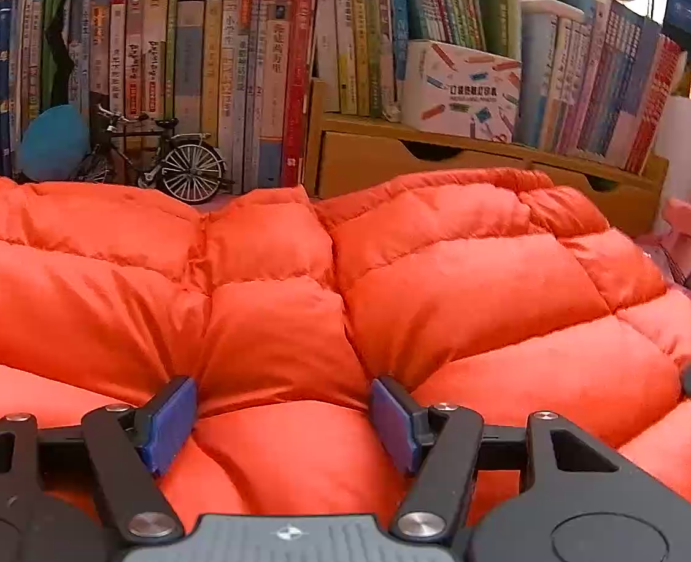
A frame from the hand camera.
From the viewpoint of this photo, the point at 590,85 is 472 millimeters away.
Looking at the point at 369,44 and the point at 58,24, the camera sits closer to the point at 58,24.
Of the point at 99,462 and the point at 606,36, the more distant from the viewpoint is the point at 606,36.
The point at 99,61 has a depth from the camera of 367 millimeters.
